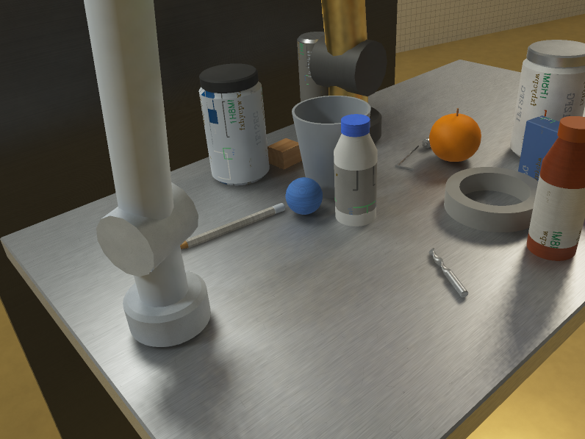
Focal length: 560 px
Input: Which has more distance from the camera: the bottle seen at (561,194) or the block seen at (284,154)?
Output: The block
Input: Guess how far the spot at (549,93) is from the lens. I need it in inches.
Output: Roughly 26.3 inches
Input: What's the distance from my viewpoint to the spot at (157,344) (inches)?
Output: Roughly 18.7 inches
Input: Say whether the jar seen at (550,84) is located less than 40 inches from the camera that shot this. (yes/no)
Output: Yes
